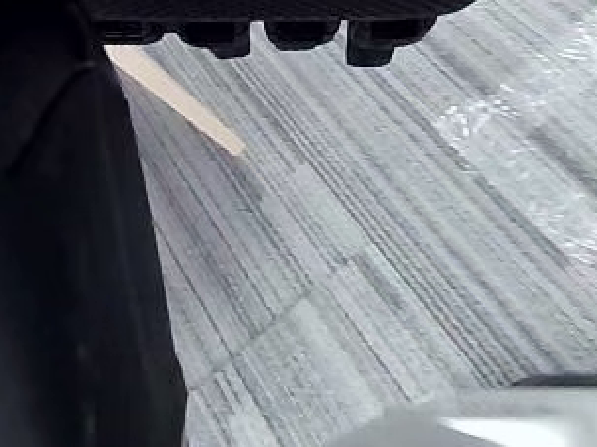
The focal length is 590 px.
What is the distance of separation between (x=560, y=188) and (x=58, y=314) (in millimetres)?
674

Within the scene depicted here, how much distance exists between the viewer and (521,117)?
2.242ft

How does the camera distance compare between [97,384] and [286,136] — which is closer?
[97,384]

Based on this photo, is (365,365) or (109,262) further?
(365,365)

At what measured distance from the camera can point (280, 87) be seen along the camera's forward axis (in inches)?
30.45

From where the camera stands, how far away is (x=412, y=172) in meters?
0.700

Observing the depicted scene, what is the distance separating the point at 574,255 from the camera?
638mm

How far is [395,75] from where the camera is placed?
0.734 m

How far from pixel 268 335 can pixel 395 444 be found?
562 millimetres

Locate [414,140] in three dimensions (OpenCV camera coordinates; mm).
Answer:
(133, -96, 709)

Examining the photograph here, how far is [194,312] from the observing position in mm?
732

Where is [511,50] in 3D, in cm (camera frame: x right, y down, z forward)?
(24.0, -19.8, 70.2)

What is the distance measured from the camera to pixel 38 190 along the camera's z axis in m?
0.045

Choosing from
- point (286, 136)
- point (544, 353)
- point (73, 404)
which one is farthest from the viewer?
point (286, 136)

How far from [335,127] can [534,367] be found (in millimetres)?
328

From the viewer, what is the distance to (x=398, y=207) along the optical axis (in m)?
0.695

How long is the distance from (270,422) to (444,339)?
0.670ft

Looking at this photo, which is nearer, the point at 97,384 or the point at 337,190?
the point at 97,384

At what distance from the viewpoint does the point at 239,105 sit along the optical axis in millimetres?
783

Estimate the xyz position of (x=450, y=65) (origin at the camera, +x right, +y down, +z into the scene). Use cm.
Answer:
(17.7, -18.6, 71.9)

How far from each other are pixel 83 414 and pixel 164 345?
0.055ft

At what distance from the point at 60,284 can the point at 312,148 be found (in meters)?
0.702

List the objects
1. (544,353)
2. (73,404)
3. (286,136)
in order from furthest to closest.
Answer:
(286,136)
(544,353)
(73,404)
